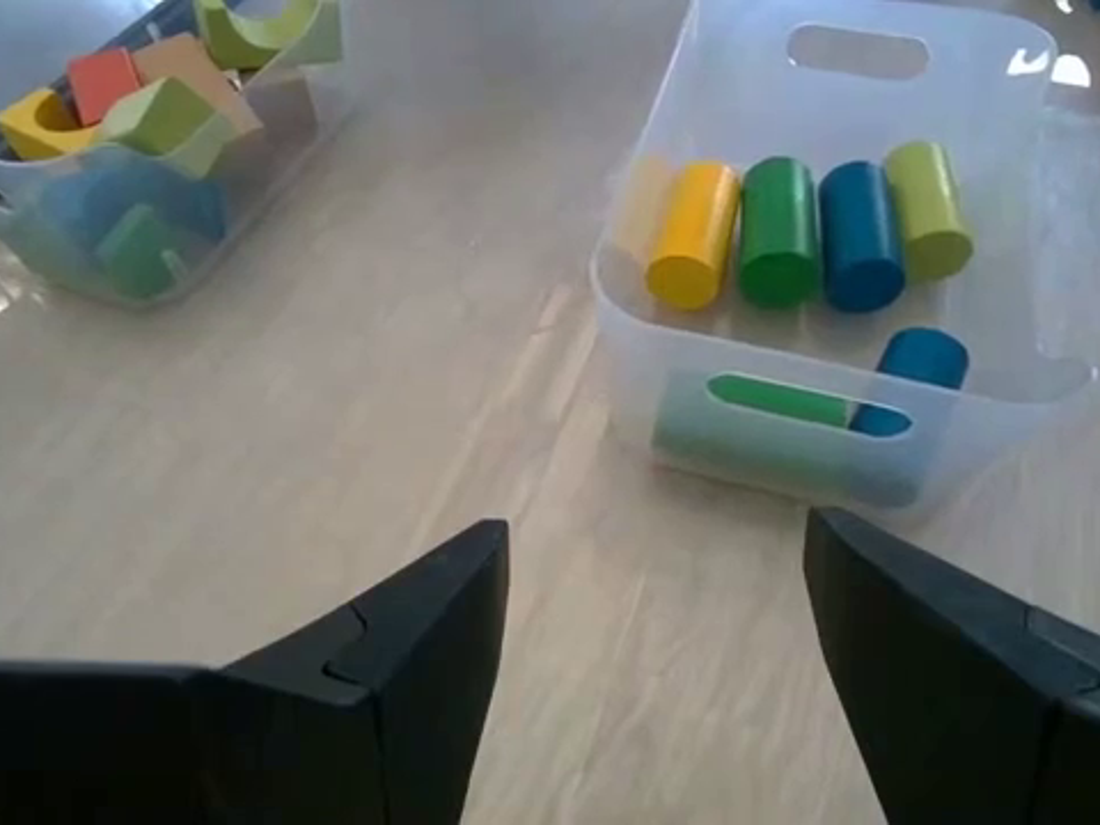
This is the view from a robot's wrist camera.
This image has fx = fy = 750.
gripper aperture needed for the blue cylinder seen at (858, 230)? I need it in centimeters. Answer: 2.6 cm
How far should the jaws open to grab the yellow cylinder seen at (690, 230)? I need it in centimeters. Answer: 2.8 cm
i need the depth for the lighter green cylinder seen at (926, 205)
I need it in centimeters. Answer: 29.5 cm
